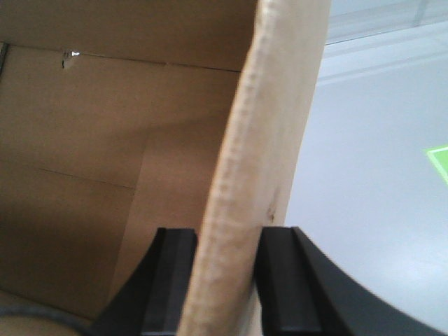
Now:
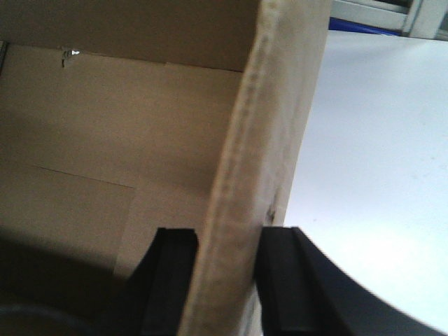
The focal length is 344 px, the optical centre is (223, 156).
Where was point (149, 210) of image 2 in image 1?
[153, 212]
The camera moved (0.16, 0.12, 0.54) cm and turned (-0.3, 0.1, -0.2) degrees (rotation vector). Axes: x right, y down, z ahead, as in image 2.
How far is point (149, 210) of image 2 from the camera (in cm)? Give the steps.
Match in image 1: (153, 212)
Lens distortion: small
With the camera's turn undone = (153, 212) rotated by (0.3, -0.1, 0.2) degrees = (152, 210)
Shift in x = 152 − 149 = 3 px, too small to triangulate
Estimated depth ≈ 33.5 cm
